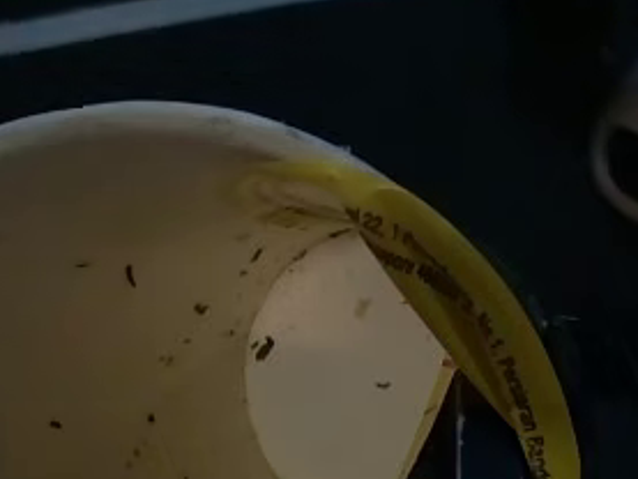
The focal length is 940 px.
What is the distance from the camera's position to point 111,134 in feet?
0.28

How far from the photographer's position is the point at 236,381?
16.2 centimetres

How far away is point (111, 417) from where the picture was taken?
147 millimetres

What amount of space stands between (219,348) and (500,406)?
0.301 ft

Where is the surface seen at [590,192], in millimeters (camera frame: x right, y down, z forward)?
(180, -31, 599)

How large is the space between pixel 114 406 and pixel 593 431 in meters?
0.09

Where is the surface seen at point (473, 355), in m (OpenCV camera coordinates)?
(0.012, 0.009, 0.074)

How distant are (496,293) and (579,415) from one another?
0.48 inches

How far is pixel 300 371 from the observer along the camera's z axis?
163mm

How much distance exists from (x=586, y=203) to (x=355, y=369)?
18.47 inches

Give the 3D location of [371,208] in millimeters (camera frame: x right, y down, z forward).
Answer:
(4, -2, 71)

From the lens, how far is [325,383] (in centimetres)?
16.3

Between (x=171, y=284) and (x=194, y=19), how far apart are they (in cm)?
53.9

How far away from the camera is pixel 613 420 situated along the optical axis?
0.233ft

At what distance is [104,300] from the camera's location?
13.7 centimetres

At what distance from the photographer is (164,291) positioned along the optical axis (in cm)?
14.5

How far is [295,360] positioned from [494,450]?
91 mm

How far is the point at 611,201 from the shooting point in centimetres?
59.5
